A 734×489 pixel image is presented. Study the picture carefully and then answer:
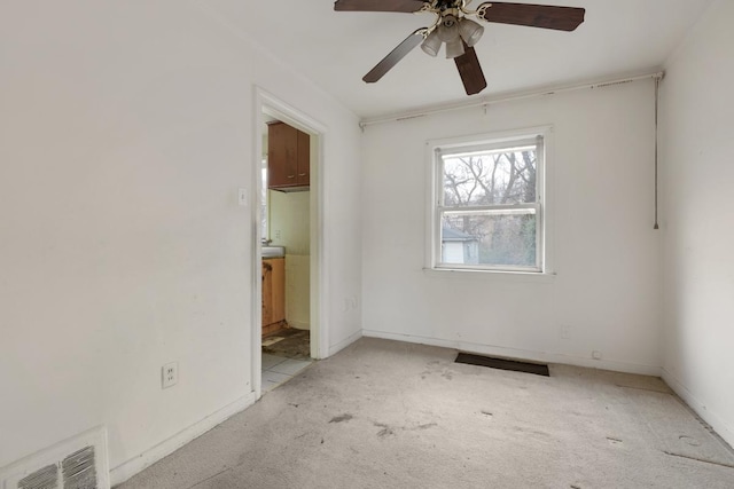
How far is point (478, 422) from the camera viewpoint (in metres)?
1.92

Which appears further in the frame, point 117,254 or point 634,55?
point 634,55

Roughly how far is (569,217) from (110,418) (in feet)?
10.8

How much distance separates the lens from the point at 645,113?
8.28 ft

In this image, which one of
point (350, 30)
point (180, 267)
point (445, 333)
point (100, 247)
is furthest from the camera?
point (445, 333)

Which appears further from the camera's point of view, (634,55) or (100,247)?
(634,55)

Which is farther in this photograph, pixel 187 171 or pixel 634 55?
pixel 634 55

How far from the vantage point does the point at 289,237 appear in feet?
13.7

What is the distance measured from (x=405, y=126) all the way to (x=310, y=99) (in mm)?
1117

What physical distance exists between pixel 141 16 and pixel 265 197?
2784mm

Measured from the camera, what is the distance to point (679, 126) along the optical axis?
2.22m

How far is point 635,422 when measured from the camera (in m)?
1.91

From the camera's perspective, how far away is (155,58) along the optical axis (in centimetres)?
157

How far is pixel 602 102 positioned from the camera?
2.63 m

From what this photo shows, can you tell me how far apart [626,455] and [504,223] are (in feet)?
6.26

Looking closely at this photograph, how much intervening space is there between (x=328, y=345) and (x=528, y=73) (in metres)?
2.84

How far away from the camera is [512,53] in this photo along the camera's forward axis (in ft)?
7.43

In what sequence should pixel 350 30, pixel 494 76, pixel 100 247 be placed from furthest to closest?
pixel 494 76 > pixel 350 30 > pixel 100 247

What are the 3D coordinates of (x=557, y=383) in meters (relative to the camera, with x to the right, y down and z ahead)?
(1.44, 1.05, 2.43)

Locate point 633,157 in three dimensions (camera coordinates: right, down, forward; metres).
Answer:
(2.12, -0.69, 2.56)

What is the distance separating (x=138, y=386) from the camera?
151 cm

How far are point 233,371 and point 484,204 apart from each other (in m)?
2.57

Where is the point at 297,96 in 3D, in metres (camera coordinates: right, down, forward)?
(-0.54, -1.16, 2.52)
